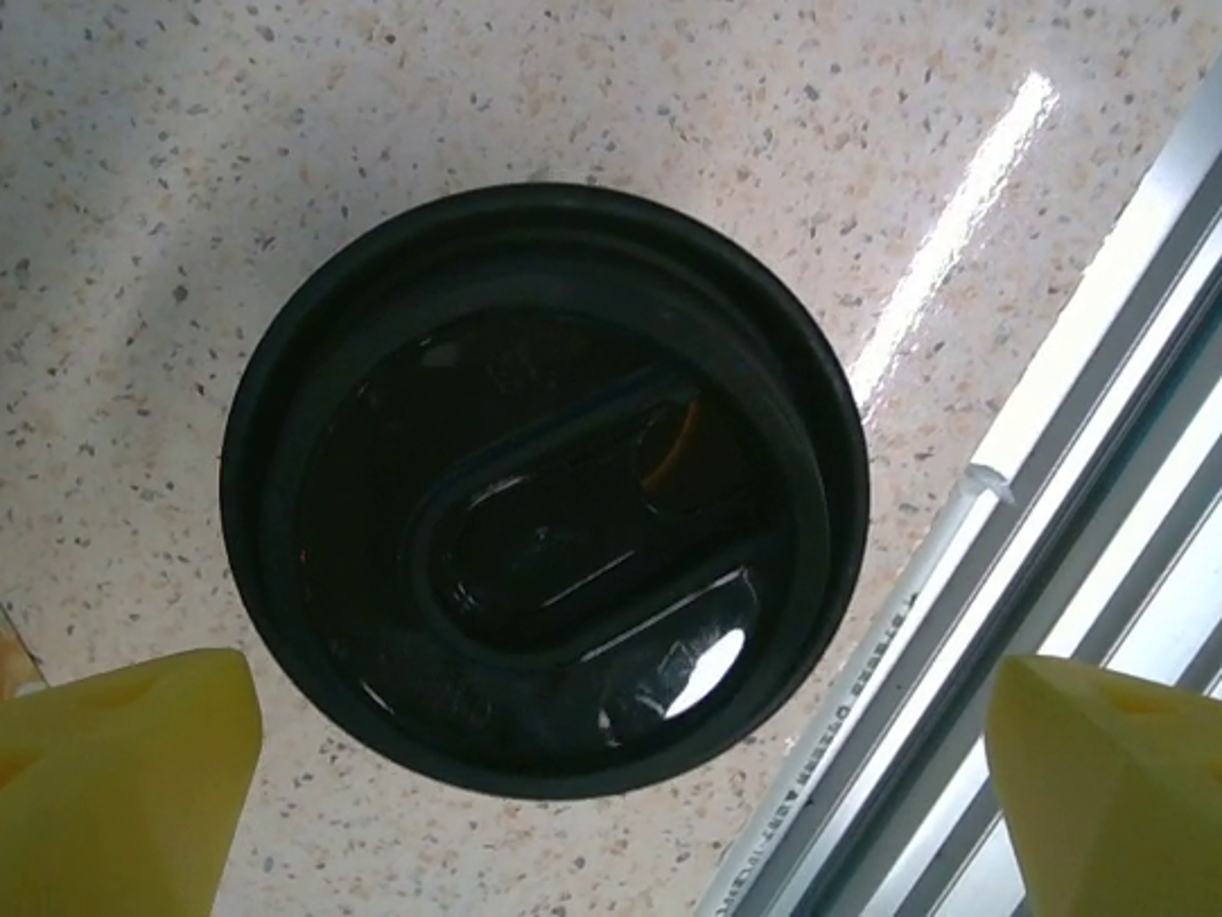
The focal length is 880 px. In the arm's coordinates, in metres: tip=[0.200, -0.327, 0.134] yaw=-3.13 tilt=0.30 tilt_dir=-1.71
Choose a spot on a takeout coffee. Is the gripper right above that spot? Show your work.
Takeout coffee: at (545, 488)
Where the gripper would land: (613, 624)
Offset right in the picture ≈ -0.009 m
Offset up in the picture ≈ 0.017 m
Picture right, in the arm's axes = (cos(yaw), sin(yaw)) = (cos(-3.13), sin(-3.13)) = (-1.000, -0.012)
Picture up, in the arm's axes = (-sin(yaw), cos(yaw)) = (0.012, -1.000)
Move = offset right * picture right + offset up * picture up = -0.009 * (-1.000, -0.012) + 0.017 * (0.012, -1.000) = (0.009, -0.017) m
Target = tip + move = (0.200, -0.327) + (0.009, -0.017) = (0.209, -0.344) m
Distance to move = sqrt(0.009^2 + (-0.017)^2) = 0.019 m
Lined up (within 0.02 m)? 0.019 < 0.02, so yes
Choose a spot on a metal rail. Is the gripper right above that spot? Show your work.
Metal rail: at (1218, 511)
Where the gripper would land: (613, 624)
Offset right in the picture ≈ 0.155 m
Offset up in the picture ≈ -0.023 m, ignoring height (the point only appears above the landing spot because of the viewpoint)
Picture right, in the arm's axes = (cos(yaw), sin(yaw)) = (cos(-3.13), sin(-3.13)) = (-1.000, -0.012)
Picture up, in the arm's axes = (-sin(yaw), cos(yaw)) = (0.012, -1.000)
Move = offset right * picture right + offset up * picture up = 0.155 * (-1.000, -0.012) + (-0.023) * (0.012, -1.000) = (-0.155, 0.021) m
Target = tip + move = (0.200, -0.327) + (-0.155, 0.021) = (0.045, -0.306) m
Distance to move = sqrt((-0.155)^2 + 0.021^2) = 0.156 m
Lined up (within 0.02 m)? 0.156 >= 0.02, so no
